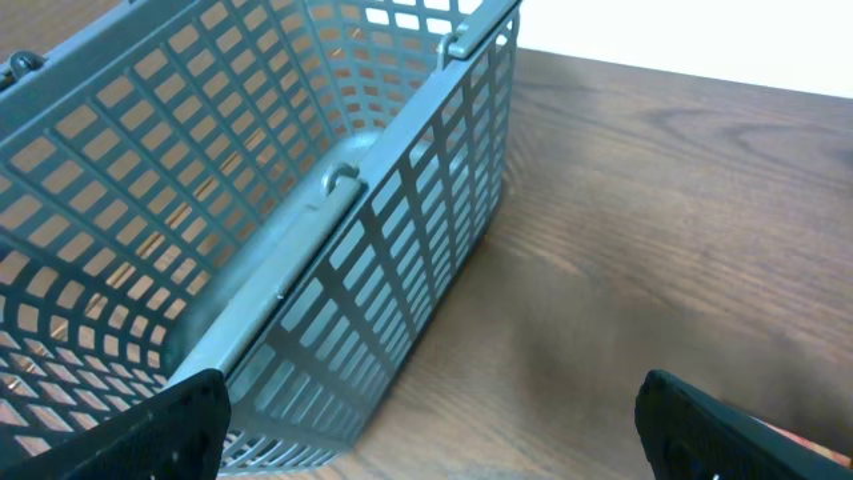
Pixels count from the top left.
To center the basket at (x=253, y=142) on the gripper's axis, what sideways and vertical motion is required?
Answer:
left: 0.185 m and down: 0.034 m
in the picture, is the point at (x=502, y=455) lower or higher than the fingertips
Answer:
lower
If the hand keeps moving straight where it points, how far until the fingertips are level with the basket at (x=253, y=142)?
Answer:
0.381 m
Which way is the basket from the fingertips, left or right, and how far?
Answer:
left: 0.185 m
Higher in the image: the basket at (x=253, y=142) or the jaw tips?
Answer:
the basket at (x=253, y=142)
